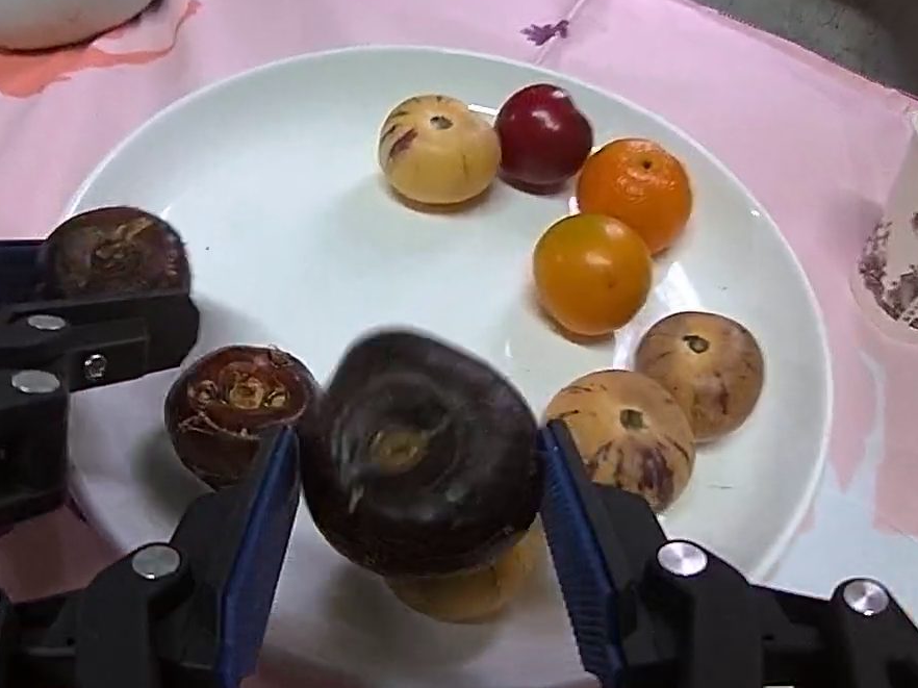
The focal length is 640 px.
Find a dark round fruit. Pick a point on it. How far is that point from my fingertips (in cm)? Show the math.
Where the fingertips would meet: pixel (427, 453), depth ≈ 12.9 cm
Dark round fruit: pixel (421, 473), depth ≈ 10.3 cm
Ahead = object depth - fingertip depth = 10.3 - 12.9 = -2.6 cm
Right of the fingertips ≈ -0.1 cm
Down from the fingertips ≈ -0.4 cm
Distance = √(ahead² + right² + down²) = √((-2.6)² + (-0.1)² + (-0.4)²) = 2.6 cm
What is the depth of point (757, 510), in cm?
15.0
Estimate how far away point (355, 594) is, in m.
0.14
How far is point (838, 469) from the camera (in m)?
0.18
